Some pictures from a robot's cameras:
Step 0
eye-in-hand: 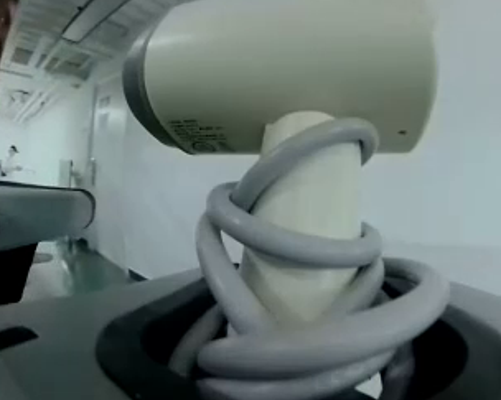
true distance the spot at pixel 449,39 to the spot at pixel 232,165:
1.65 m
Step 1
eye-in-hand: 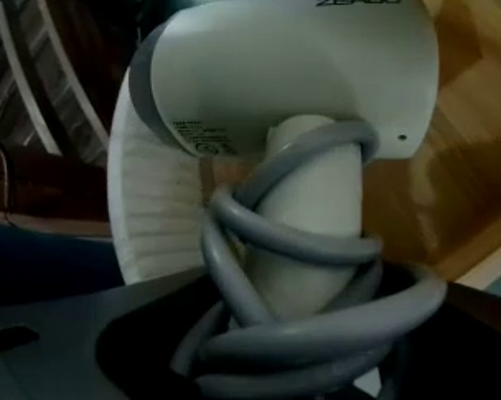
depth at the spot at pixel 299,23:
0.08 m
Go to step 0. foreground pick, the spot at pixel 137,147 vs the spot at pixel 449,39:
The spot at pixel 449,39
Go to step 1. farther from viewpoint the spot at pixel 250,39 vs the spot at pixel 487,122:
The spot at pixel 487,122
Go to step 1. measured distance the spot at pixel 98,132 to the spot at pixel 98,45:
0.44 m
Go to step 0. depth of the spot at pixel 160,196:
2.48 m
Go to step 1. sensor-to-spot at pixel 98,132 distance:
0.79 m
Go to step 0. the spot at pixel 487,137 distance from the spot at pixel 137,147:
3.12 m
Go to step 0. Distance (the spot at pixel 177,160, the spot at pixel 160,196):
0.42 m
